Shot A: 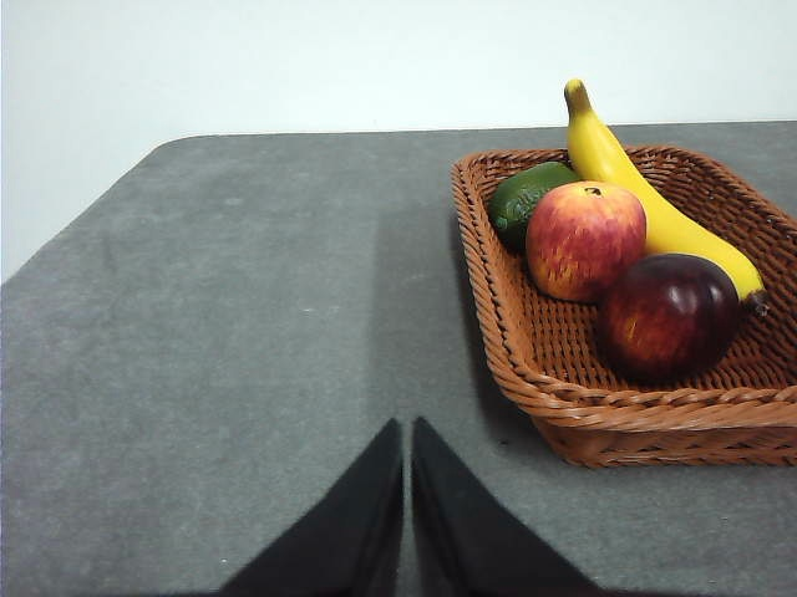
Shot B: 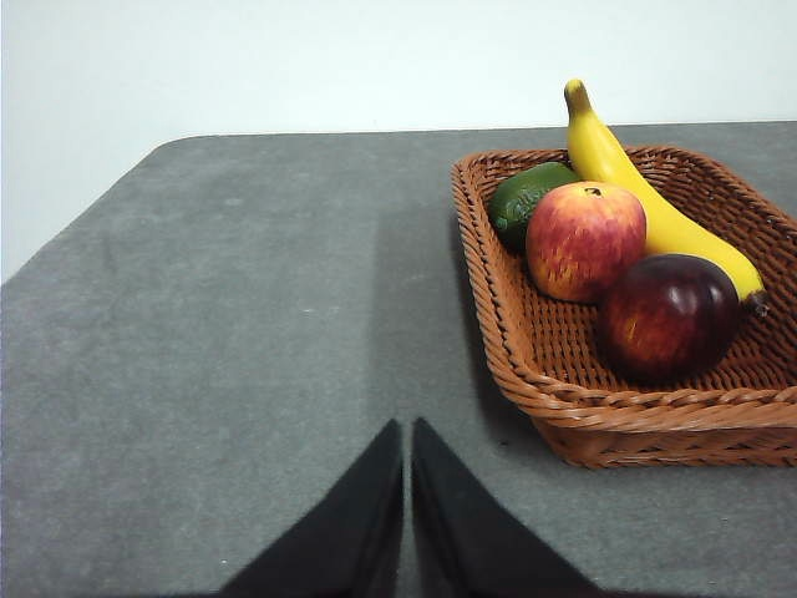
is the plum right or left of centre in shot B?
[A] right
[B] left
[A]
